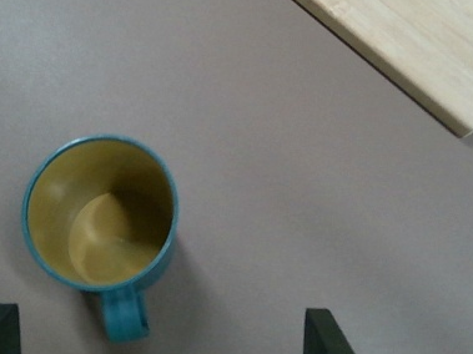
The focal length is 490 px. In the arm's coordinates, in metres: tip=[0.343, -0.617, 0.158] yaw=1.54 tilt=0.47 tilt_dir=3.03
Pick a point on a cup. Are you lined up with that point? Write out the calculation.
Cup: at (102, 198)
Where the gripper would land: (170, 337)
Error right in the image ≈ -0.048 m
Error up in the image ≈ 0.095 m
Image right, in the arm's axes = (cos(yaw), sin(yaw)) = (cos(1.54), sin(1.54)) = (0.031, 1.000)
Image up, in the arm's axes = (-sin(yaw), cos(yaw)) = (-1.000, 0.031)
Move = error right · image right + error up · image up = -0.048 · (0.031, 1.000) + 0.095 · (-1.000, 0.031) = (-0.096, -0.045) m
Target = tip + move = (0.343, -0.617) + (-0.096, -0.045) = (0.247, -0.662) m
Length of the move = √((-0.096)² + (-0.045)²) = 0.106 m
Lined up (within 0.02 m)? 0.106 ≥ 0.02, so no
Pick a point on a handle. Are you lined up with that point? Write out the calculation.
Handle: at (124, 304)
Where the gripper would land: (170, 337)
Error right in the image ≈ -0.022 m
Error up in the image ≈ 0.015 m
Image right, in the arm's axes = (cos(yaw), sin(yaw)) = (cos(1.54), sin(1.54)) = (0.031, 1.000)
Image up, in the arm's axes = (-sin(yaw), cos(yaw)) = (-1.000, 0.031)
Move = error right · image right + error up · image up = -0.022 · (0.031, 1.000) + 0.015 · (-1.000, 0.031) = (-0.016, -0.022) m
Target = tip + move = (0.343, -0.617) + (-0.016, -0.022) = (0.327, -0.639) m
Length of the move = √((-0.016)² + (-0.022)²) = 0.027 m
Lined up (within 0.02 m)? 0.027 ≥ 0.02, so no
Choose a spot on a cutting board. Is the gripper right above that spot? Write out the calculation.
Cutting board: at (454, 20)
Where the gripper would land: (170, 337)
Error right in the image ≈ 0.237 m
Error up in the image ≈ 0.241 m
Image right, in the arm's axes = (cos(yaw), sin(yaw)) = (cos(1.54), sin(1.54)) = (0.031, 1.000)
Image up, in the arm's axes = (-sin(yaw), cos(yaw)) = (-1.000, 0.031)
Move = error right · image right + error up · image up = 0.237 · (0.031, 1.000) + 0.241 · (-1.000, 0.031) = (-0.234, 0.244) m
Target = tip + move = (0.343, -0.617) + (-0.234, 0.244) = (0.109, -0.373) m
Length of the move = √((-0.234)² + 0.244²) = 0.338 m
Lined up (within 0.02 m)? 0.338 ≥ 0.02, so no
